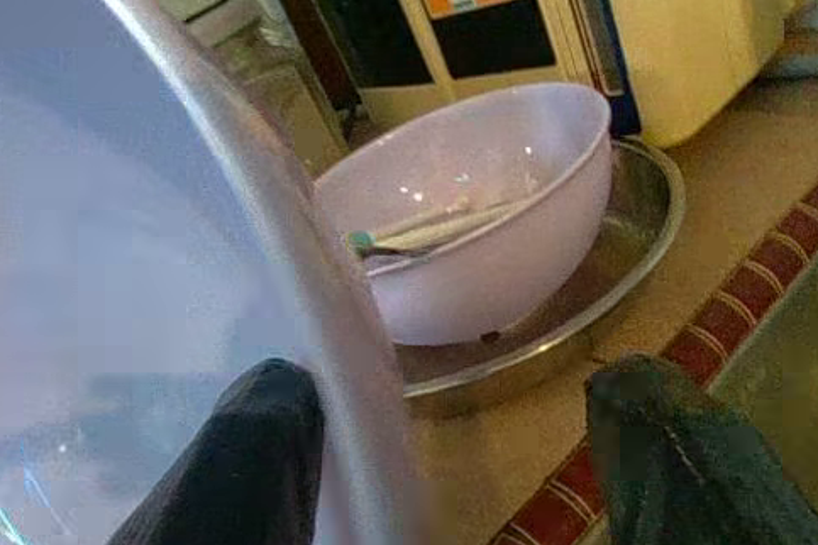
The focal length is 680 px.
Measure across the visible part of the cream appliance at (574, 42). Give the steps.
Actual size ~ 23.2 cm
Opposite edges: (337, 42), (779, 42)
Apparent size = 779 - 337 = 442 px
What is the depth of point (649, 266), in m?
0.216
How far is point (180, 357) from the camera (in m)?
0.119
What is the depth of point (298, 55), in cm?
37.2
